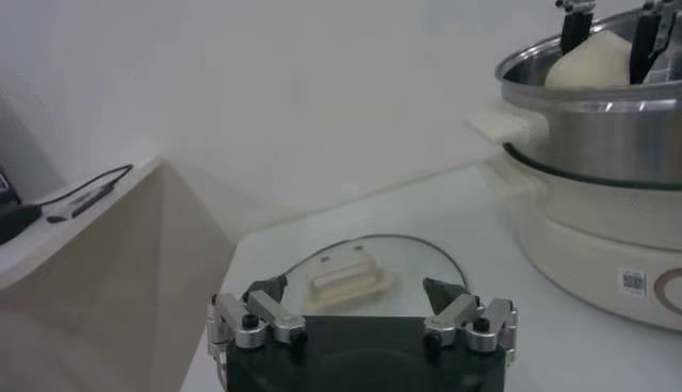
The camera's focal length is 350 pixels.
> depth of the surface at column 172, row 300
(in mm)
I'd say 787 mm.
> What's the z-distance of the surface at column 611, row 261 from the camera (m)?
Maybe 0.295 m.
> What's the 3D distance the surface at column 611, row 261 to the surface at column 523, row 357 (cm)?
About 11.4 cm.
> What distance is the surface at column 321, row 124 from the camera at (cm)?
62.1 cm, roughly.
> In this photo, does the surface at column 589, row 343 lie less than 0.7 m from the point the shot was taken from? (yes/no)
Yes
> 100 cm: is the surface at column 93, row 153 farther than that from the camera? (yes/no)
No
